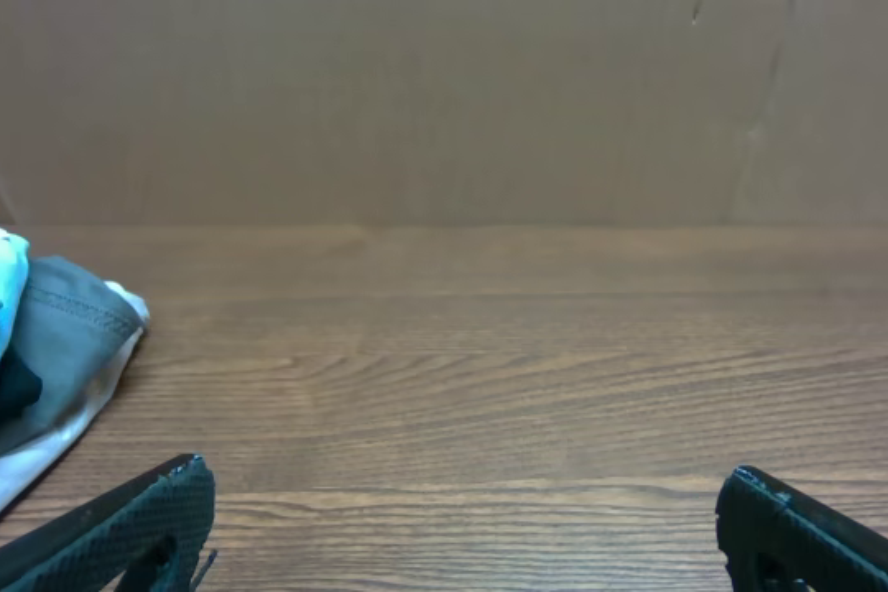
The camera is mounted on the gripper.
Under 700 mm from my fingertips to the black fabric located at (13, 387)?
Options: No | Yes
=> Yes
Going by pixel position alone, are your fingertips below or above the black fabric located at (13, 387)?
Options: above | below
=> below
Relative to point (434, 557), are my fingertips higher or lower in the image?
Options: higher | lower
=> higher
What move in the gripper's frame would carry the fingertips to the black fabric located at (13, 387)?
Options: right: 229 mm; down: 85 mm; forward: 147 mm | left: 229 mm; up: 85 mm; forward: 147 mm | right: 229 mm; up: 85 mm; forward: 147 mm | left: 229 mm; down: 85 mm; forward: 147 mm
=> left: 229 mm; down: 85 mm; forward: 147 mm
